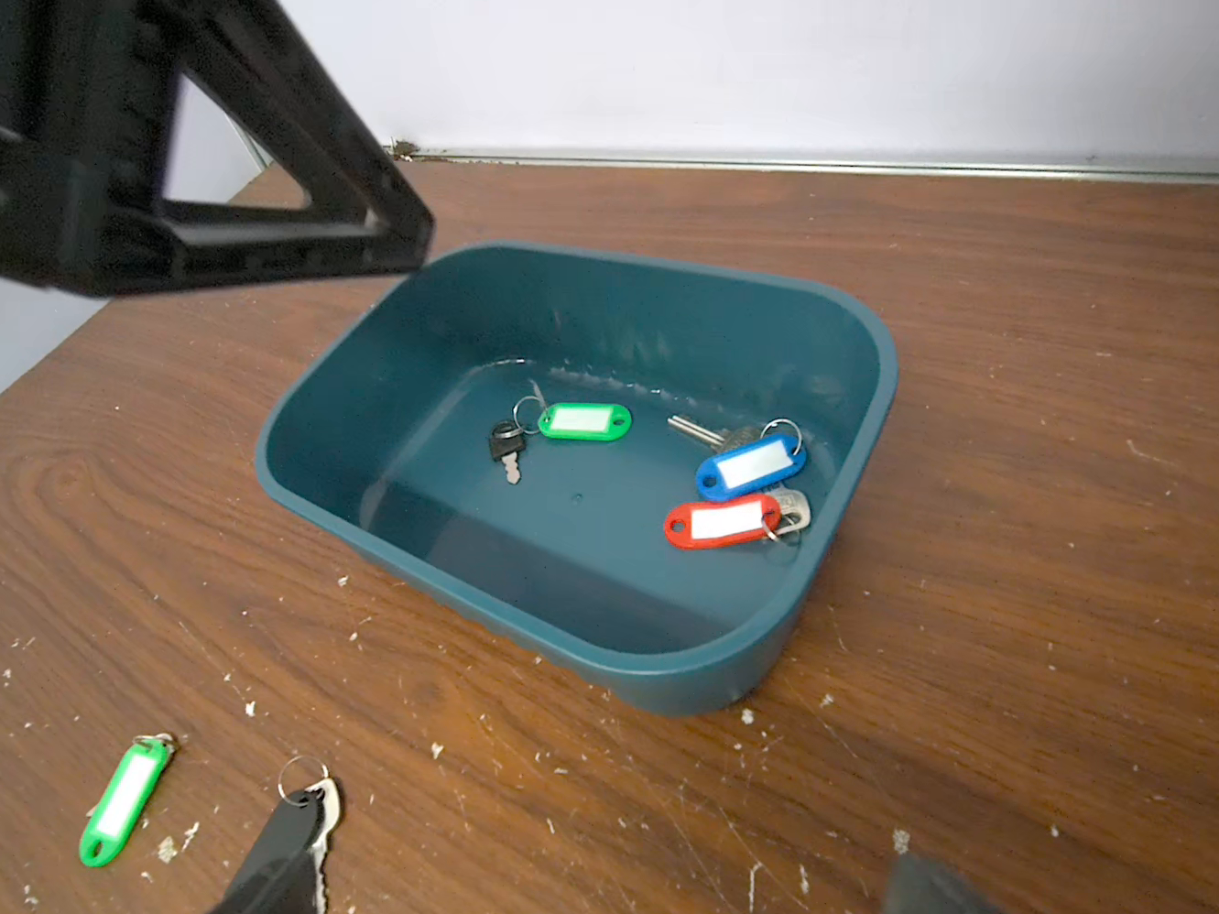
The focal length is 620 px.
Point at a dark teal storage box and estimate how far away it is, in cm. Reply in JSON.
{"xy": [550, 556], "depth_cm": 28.5}
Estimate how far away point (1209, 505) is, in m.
0.23
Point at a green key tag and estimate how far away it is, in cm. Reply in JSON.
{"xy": [147, 758], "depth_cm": 27.9}
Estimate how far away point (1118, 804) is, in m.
0.18
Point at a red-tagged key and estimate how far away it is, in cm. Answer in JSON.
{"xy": [703, 526], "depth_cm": 26.4}
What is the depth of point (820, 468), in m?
0.27
